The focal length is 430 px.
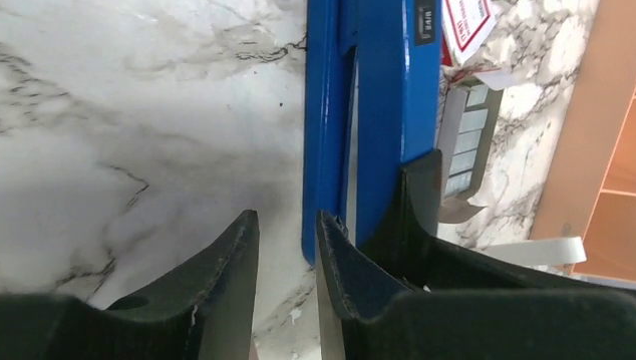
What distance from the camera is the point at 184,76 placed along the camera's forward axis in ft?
0.431

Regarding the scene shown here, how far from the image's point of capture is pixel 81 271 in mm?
131

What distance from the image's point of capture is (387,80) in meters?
0.144

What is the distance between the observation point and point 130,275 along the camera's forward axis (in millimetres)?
144

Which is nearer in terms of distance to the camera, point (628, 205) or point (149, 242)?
point (149, 242)

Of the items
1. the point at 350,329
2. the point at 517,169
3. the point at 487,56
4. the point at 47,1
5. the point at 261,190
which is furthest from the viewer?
the point at 517,169

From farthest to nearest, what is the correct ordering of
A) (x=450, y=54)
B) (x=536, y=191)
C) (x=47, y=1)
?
(x=536, y=191) → (x=450, y=54) → (x=47, y=1)

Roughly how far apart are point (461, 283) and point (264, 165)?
0.269 ft

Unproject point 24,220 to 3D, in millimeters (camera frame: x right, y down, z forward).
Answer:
(-80, 11, 115)

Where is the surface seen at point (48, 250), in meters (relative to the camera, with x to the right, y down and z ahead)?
(-0.077, 0.020, 0.122)

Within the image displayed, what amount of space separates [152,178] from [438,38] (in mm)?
106

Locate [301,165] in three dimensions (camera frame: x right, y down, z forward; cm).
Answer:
(-0.7, -0.6, 17.9)

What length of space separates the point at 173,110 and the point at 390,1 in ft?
0.250

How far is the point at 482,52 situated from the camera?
0.245 meters

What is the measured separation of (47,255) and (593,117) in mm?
389

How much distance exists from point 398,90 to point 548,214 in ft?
1.045

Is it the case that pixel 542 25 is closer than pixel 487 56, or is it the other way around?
pixel 487 56

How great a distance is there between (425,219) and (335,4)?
0.083m

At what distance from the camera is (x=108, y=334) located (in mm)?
43

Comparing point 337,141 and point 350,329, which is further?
point 337,141

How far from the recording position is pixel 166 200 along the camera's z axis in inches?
5.61

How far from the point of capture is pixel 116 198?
13.1cm

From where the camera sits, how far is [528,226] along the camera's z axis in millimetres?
403
